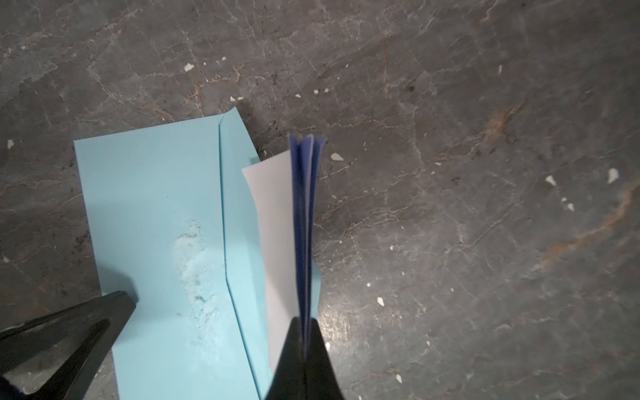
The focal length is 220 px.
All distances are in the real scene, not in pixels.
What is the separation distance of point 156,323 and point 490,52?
307 millimetres

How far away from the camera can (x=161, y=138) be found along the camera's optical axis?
0.162 metres

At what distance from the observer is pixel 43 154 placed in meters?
0.162

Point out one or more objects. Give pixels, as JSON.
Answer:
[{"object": "folded letter", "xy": [277, 225]}]

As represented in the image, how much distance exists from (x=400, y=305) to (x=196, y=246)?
6.14 inches

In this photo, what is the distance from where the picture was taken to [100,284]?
0.538 ft

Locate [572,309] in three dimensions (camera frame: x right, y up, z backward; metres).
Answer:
(0.202, -0.077, -0.169)

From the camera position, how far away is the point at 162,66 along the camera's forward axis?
0.162 m

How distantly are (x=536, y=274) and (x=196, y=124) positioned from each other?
0.274 m

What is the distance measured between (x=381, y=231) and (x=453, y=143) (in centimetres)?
8.1

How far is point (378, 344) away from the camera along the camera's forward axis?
168 mm

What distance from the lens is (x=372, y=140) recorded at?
0.540ft

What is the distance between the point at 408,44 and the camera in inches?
6.45

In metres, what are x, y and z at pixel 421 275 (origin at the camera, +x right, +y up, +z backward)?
(0.086, -0.053, -0.167)

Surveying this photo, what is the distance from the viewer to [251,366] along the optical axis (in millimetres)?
166
